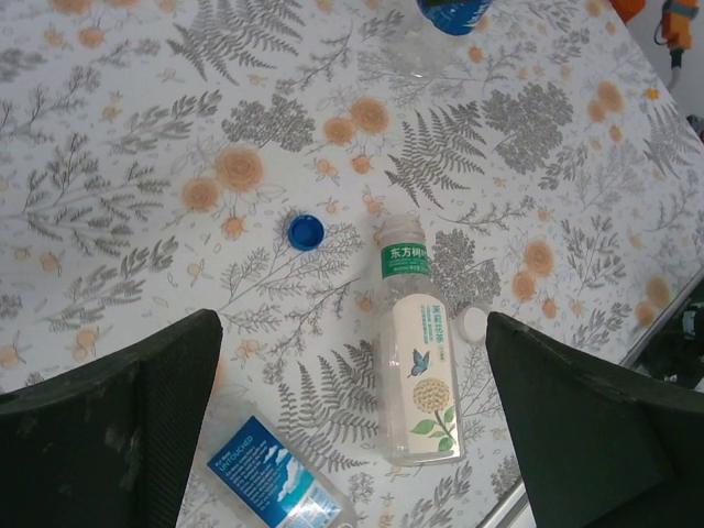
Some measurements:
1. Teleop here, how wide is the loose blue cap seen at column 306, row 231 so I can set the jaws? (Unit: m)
0.032 m
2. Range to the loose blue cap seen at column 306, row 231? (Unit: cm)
The depth is 37.9 cm.
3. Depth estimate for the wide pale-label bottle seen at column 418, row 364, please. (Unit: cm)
Looks like 32.7 cm.
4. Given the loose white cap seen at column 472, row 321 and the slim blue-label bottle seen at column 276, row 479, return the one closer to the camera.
The slim blue-label bottle, by the look of it.
